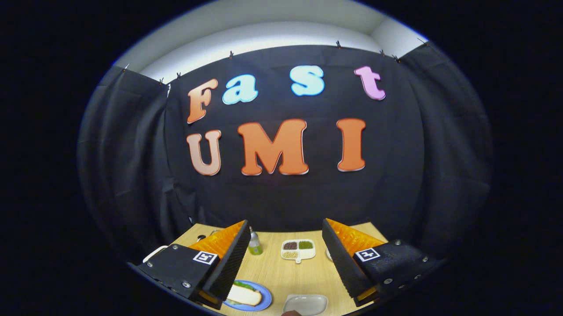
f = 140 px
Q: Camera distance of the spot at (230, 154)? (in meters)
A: 0.762 meters
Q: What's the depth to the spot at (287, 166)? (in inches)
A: 28.2 inches
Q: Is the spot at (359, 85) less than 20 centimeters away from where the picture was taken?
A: no
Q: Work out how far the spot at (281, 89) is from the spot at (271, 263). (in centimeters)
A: 93.2 centimeters
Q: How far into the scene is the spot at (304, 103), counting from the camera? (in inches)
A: 24.7 inches
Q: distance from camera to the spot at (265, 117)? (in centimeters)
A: 67.2 centimeters
